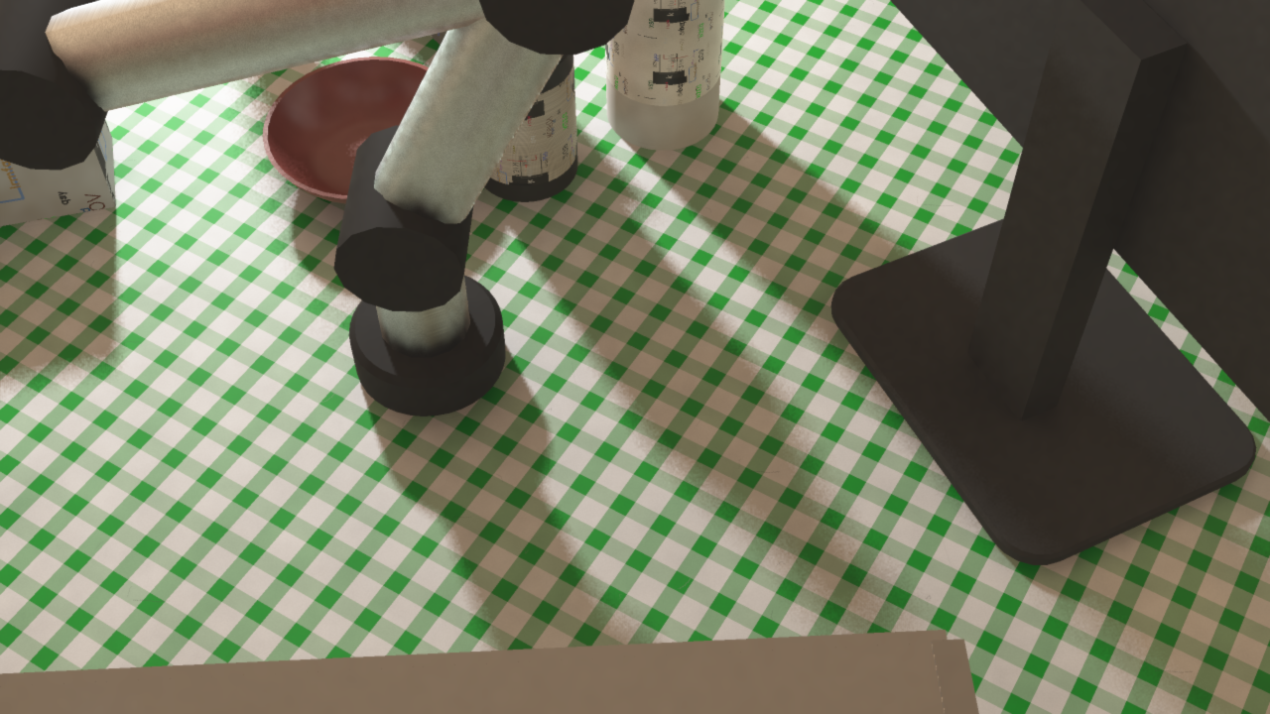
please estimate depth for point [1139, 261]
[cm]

77.8

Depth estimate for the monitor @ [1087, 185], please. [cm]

75.0

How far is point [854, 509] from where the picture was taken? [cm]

86.8

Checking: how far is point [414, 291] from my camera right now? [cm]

82.6

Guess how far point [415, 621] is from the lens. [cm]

82.6

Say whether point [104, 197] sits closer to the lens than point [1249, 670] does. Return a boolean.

false

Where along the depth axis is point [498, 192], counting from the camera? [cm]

101.2

